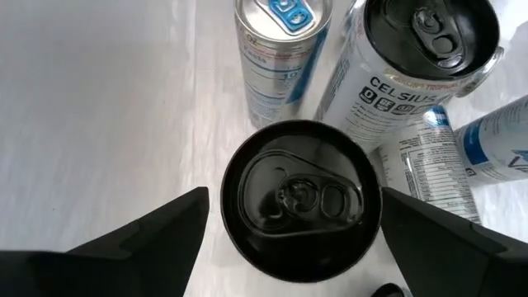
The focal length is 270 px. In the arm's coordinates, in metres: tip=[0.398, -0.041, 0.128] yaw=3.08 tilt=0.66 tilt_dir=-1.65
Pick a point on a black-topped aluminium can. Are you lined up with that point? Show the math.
Black-topped aluminium can: at (422, 42)
Going straight down, the gripper lands at: (291, 197)
Error right in the picture: about 0.052 m
Error up in the picture: about 0.059 m
Picture right, in the arm's axes = (cos(yaw), sin(yaw)) = (cos(3.08), sin(3.08)) = (-0.998, 0.062)
Picture up, in the arm's axes = (-sin(yaw), cos(yaw)) = (-0.062, -0.998)
Move = error right * picture right + error up * picture up = 0.052 * (-0.998, 0.062) + 0.059 * (-0.062, -0.998) = (-0.056, -0.056) m
Goal = tip + move = (0.398, -0.041) + (-0.056, -0.056) = (0.342, -0.097) m
Length of the move = sqrt((-0.056)^2 + (-0.056)^2) = 0.079 m
Lined up (within 0.02 m)? 0.079 >= 0.02, so no
